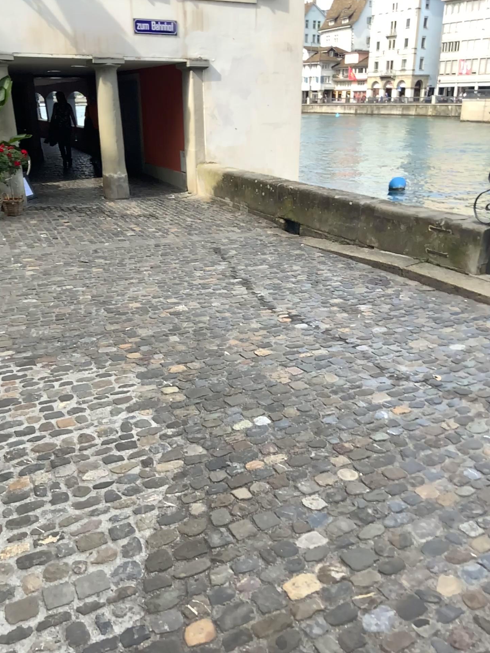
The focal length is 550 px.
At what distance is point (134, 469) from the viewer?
2.39 m

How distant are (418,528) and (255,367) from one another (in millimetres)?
1508

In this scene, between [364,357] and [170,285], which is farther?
[170,285]

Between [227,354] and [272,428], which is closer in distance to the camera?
[272,428]

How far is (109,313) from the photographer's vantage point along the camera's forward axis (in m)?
4.13

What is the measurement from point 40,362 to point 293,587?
2.16 meters

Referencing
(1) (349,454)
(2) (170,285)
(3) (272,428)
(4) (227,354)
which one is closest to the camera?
(1) (349,454)

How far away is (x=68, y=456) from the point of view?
2.45 metres

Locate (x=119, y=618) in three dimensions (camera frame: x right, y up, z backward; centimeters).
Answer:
(-39, -90, -169)

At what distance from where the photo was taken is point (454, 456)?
253 cm

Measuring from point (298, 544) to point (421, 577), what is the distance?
1.41 ft

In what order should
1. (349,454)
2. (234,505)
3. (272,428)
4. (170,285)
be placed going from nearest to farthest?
(234,505)
(349,454)
(272,428)
(170,285)

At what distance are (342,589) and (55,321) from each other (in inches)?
113

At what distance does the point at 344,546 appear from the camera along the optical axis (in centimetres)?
199

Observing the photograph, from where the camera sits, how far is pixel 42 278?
16.2 feet

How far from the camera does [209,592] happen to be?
179 centimetres

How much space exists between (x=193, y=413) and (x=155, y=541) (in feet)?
2.97

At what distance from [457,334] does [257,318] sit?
145 cm

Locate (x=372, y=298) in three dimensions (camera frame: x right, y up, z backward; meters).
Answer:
(1.10, 0.24, -4.68)

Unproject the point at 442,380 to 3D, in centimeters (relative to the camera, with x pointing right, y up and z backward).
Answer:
(117, -32, -326)

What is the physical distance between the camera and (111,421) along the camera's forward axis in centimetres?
275

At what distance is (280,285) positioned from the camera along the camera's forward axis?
4973 millimetres

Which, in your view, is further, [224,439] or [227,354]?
[227,354]
